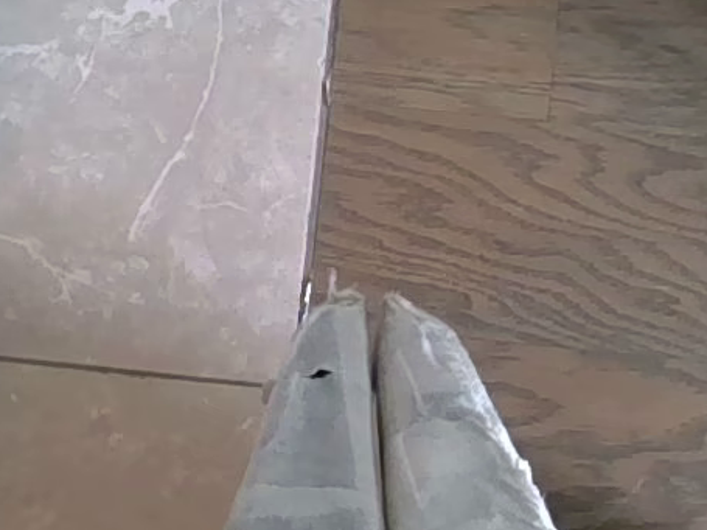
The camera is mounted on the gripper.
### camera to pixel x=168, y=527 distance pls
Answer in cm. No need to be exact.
roughly 56 cm

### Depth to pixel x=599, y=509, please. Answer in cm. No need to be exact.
roughly 59 cm

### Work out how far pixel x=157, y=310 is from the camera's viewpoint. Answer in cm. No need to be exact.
roughly 58 cm

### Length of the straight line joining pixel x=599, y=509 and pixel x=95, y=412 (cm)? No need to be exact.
roughly 30 cm

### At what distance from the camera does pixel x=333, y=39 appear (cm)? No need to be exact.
roughly 61 cm

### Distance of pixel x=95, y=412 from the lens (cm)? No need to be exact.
roughly 57 cm

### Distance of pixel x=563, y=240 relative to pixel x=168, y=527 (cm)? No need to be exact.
roughly 29 cm

